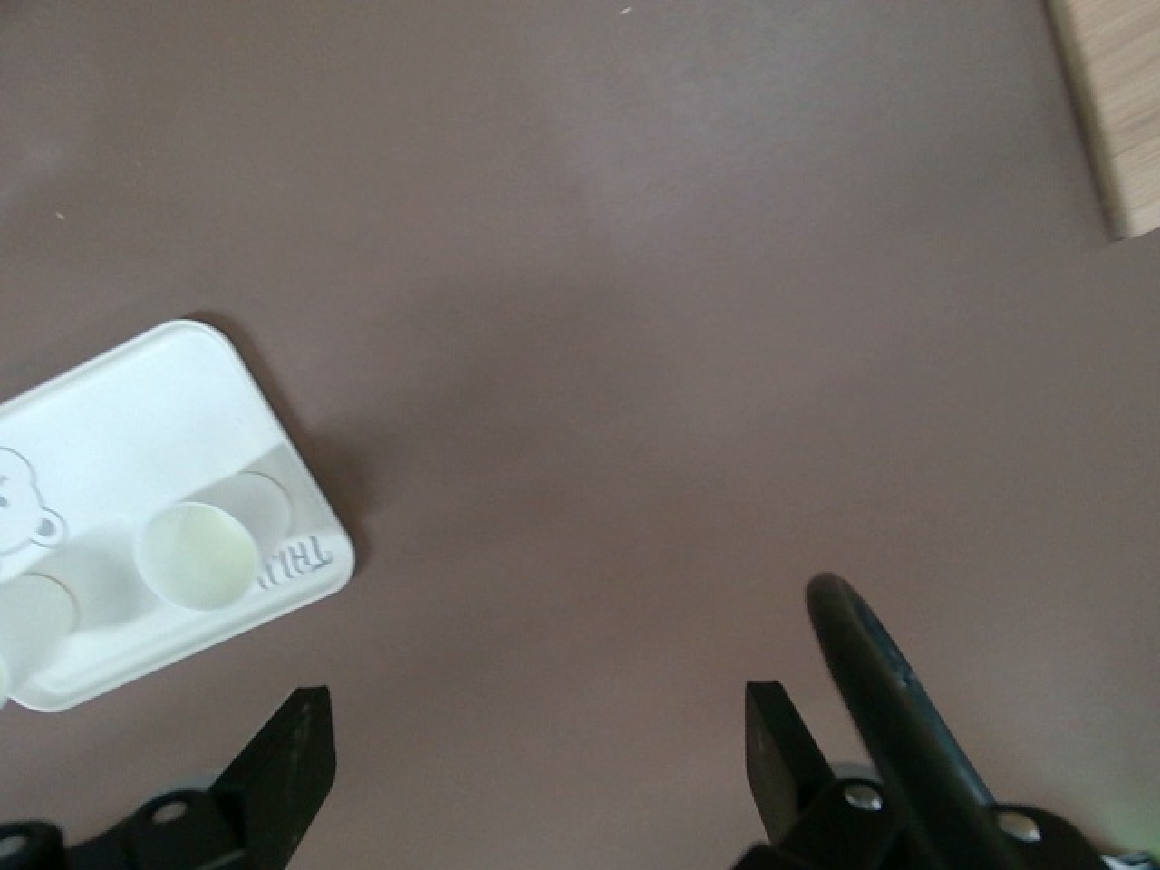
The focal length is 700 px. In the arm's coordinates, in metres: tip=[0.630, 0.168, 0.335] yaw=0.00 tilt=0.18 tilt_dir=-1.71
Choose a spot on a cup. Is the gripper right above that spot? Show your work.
Cup: pixel (196, 553)
Going straight down, the gripper lands at: (575, 384)
Offset right in the image ~ -0.238 m
Offset up in the image ~ -0.090 m
Image right, in the arm's axes = (cos(yaw), sin(yaw)) = (cos(0.00), sin(0.00)) = (1.000, 0.000)
Image up, in the arm's axes = (-sin(yaw), cos(yaw)) = (0.000, 1.000)
Move = offset right * image right + offset up * image up = -0.238 * (1.000, 0.000) + (-0.090) * (0.000, 1.000) = (-0.238, -0.090) m
Target = tip + move = (0.630, 0.168) + (-0.238, -0.090) = (0.392, 0.078) m
Length of the move = sqrt((-0.238)**2 + (-0.090)**2) = 0.254 m
Lined up (within 0.02 m)? 0.254 >= 0.02, so no
